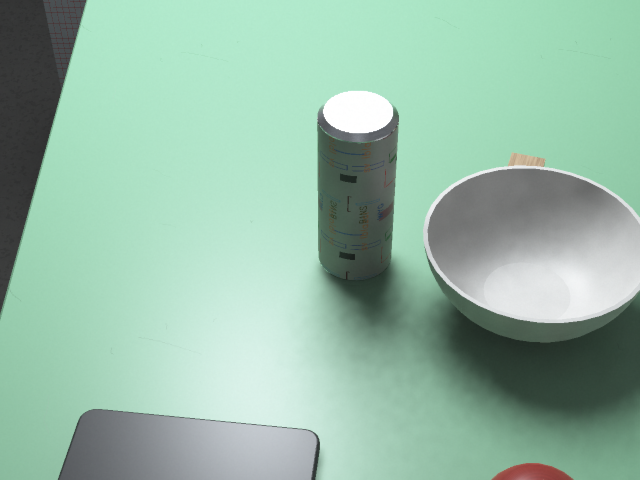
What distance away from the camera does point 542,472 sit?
1.968 ft

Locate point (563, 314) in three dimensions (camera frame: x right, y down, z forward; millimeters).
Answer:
(168, 51, 757)

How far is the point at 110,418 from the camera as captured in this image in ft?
2.26

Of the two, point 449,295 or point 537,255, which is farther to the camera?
point 537,255

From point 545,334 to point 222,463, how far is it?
0.22 m

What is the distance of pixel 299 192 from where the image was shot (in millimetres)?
856

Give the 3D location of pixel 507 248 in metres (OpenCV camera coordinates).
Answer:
(0.136, 0.006, 0.800)

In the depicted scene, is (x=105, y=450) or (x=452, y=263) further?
(x=452, y=263)

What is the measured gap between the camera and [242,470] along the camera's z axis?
66.1cm

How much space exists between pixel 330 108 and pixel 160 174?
21.1 cm

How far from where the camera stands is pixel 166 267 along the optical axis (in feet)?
2.62

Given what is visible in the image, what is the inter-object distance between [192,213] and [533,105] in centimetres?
31.0

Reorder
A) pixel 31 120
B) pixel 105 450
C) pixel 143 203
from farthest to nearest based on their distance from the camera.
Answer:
1. pixel 31 120
2. pixel 143 203
3. pixel 105 450

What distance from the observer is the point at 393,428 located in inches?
27.29

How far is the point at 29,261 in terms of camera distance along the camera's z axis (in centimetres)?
80.3

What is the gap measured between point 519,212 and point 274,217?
18.3cm

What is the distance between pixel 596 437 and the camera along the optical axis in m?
0.69

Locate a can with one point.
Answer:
(356, 184)
